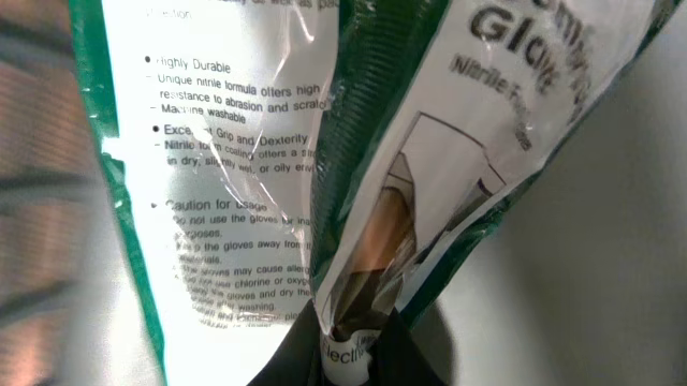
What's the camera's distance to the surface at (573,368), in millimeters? It's about 168 mm away.
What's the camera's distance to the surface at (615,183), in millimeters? It's about 155 mm away.
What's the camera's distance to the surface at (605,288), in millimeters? It's about 162 mm away.
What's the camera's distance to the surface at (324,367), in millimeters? It's about 72 mm away.
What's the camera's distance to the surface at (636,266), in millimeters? It's about 161 mm away.
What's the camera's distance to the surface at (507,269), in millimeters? It's about 159 mm away.
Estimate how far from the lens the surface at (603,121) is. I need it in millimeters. 150 mm.
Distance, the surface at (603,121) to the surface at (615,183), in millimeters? approx 29 mm
